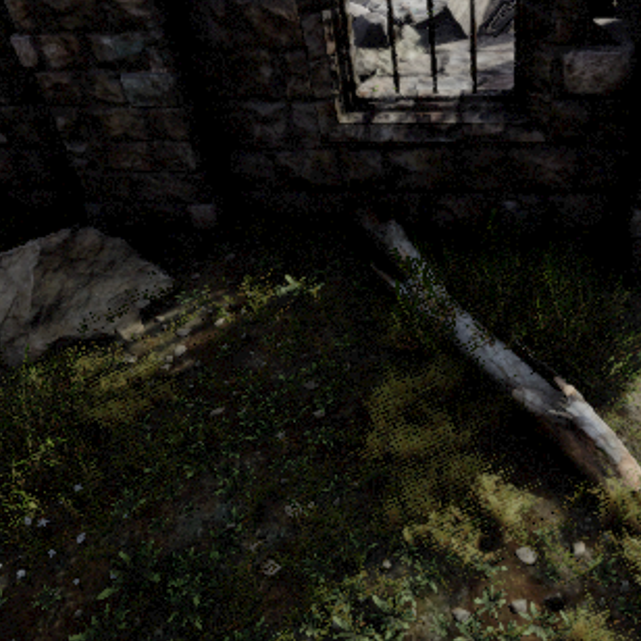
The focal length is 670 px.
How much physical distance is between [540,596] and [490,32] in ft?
31.9

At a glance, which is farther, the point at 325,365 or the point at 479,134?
the point at 479,134

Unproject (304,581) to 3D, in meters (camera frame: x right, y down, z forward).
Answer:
(-0.06, 1.52, 4.05)

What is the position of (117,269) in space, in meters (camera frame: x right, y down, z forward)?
(-1.81, -0.49, 6.44)

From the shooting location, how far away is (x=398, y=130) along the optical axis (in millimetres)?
6067

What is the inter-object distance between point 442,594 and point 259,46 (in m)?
4.60

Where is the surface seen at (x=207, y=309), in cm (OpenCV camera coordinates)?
(-96, -12, 617)

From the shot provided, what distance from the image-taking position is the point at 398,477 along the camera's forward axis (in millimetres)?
4462

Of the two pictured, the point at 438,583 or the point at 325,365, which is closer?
the point at 438,583

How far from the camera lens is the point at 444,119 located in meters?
5.93

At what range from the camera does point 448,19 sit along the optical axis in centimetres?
1157

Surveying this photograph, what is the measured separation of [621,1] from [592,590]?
27.7ft

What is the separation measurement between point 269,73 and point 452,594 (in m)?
4.51

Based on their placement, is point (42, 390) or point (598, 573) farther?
point (42, 390)

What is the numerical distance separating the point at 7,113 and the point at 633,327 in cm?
633

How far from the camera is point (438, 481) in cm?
430

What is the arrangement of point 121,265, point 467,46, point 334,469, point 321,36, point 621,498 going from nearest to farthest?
point 621,498, point 334,469, point 321,36, point 121,265, point 467,46

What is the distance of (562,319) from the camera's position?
197 inches

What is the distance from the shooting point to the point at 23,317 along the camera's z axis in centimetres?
606

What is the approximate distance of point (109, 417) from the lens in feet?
17.3

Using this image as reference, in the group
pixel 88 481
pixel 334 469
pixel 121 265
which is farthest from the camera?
pixel 121 265

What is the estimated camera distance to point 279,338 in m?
5.47

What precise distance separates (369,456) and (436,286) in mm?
1462
